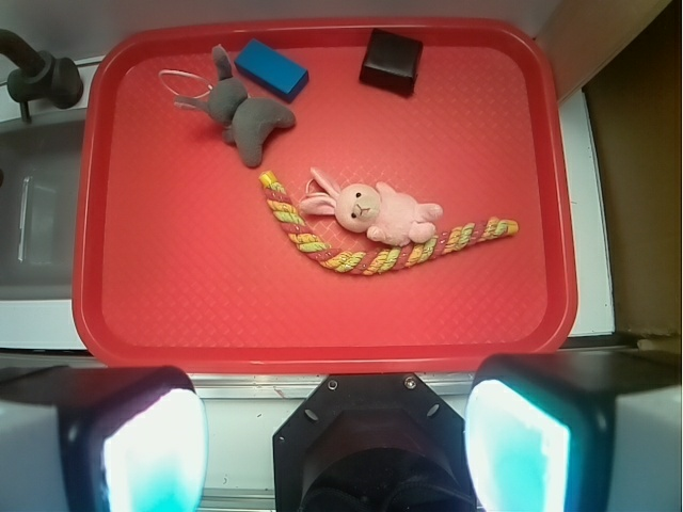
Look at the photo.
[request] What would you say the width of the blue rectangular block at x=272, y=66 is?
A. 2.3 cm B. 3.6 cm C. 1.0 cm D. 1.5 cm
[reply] B.
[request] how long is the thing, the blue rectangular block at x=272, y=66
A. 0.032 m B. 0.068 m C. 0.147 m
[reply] B.
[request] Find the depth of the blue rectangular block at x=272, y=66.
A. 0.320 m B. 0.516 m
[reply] A.
